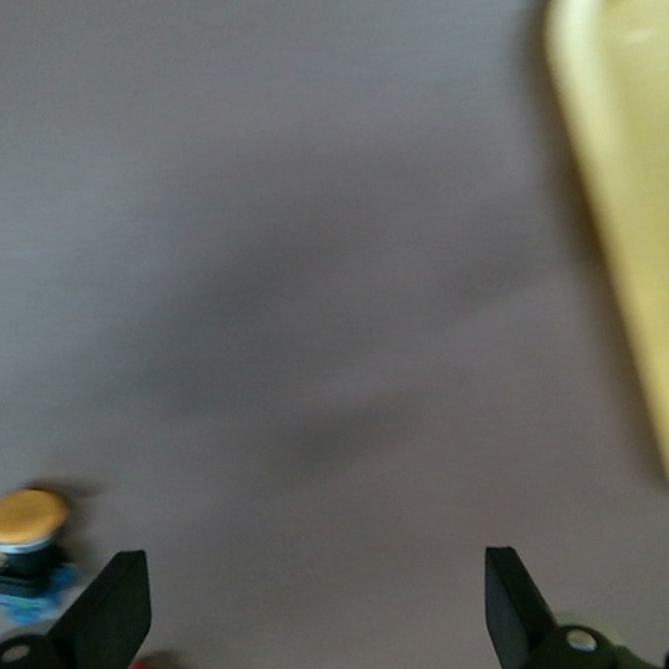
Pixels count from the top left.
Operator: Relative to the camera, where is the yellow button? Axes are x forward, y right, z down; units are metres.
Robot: 0.307, -0.179, 0.090
